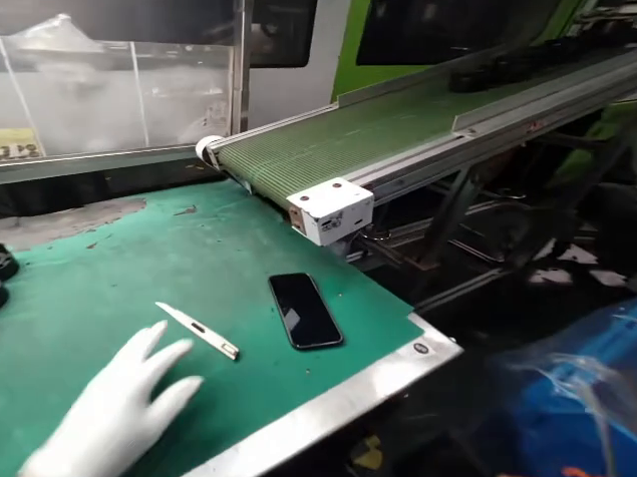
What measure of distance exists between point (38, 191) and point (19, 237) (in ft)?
1.264

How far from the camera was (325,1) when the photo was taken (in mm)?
664

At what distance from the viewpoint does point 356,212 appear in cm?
47.5

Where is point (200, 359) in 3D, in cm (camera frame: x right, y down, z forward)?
(-16.1, 21.3, 45.1)

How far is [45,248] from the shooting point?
1.809 feet

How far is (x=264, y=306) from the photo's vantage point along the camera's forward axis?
0.545 meters

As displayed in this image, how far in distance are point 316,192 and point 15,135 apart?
0.610 m

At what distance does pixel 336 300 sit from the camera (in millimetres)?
586

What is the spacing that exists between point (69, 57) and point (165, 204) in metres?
0.453

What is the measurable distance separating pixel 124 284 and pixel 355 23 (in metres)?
1.019

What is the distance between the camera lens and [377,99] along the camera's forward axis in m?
0.732

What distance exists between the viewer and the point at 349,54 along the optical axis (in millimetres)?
851

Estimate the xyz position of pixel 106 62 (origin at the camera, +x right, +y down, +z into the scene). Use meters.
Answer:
(-0.391, -0.434, 0.461)

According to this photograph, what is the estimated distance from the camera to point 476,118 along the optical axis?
595 mm

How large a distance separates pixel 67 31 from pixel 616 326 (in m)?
1.107

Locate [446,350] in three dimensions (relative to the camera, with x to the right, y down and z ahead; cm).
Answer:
(17.1, 20.2, 55.9)

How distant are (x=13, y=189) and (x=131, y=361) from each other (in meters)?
0.879

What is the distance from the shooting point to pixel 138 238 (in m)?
0.620
